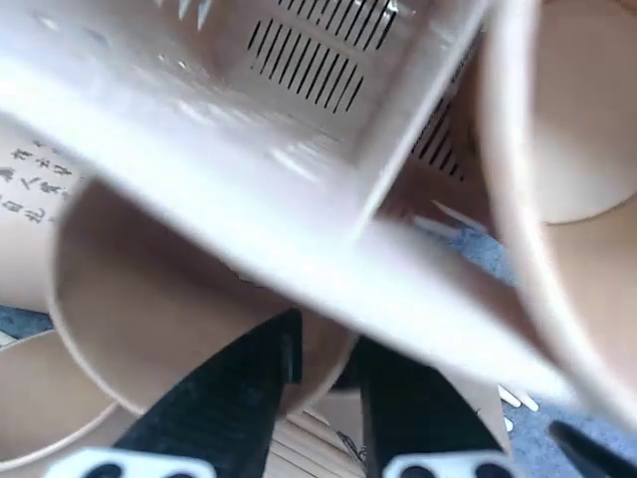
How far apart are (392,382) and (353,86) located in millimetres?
127

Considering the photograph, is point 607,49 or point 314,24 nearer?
point 607,49

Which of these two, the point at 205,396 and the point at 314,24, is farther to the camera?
the point at 314,24

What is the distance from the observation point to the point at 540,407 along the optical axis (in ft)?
0.694

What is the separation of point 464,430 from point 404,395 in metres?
0.015

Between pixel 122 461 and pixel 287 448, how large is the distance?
0.161m

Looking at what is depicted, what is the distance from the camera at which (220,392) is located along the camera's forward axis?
94 mm

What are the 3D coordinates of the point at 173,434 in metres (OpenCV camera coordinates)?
(-0.028, 0.035, 0.081)

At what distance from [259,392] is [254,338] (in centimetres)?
2.1

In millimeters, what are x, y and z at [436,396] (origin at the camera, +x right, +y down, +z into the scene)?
(22, 33, 95)

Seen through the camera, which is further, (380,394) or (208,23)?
(208,23)

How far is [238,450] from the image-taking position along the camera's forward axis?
0.080 metres

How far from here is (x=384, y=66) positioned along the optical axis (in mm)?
182

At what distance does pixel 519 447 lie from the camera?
0.713 feet

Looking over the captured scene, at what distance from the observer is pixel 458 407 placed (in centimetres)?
9.1

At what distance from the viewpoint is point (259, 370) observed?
0.340 ft

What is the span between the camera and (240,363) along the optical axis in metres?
0.105
